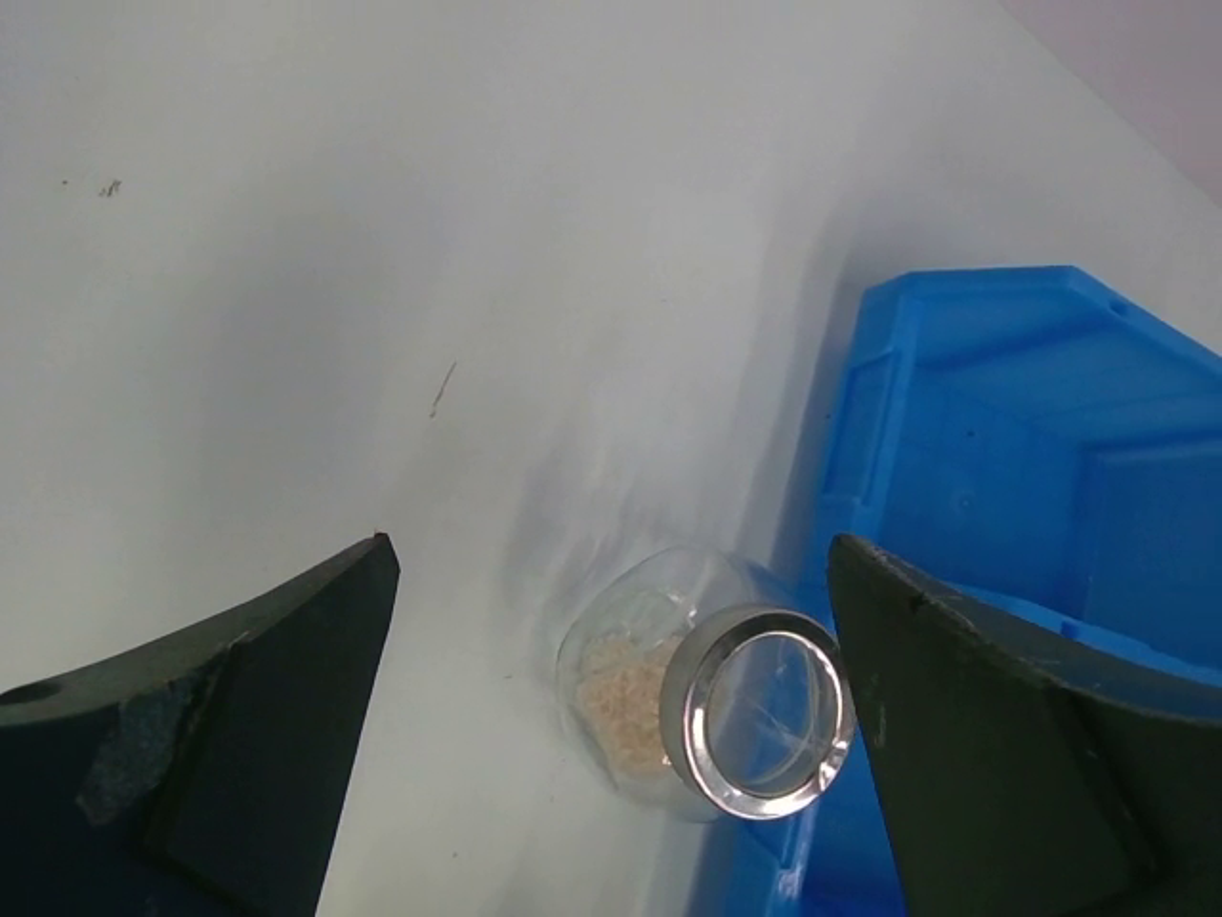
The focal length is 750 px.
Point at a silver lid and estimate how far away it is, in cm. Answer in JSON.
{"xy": [722, 639], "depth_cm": 23.9}
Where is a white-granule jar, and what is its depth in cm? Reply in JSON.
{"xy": [701, 692], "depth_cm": 23.2}
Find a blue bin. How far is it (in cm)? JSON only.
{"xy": [1024, 444], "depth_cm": 43.7}
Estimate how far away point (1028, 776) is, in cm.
7.0
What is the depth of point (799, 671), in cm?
25.4
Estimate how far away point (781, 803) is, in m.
0.24
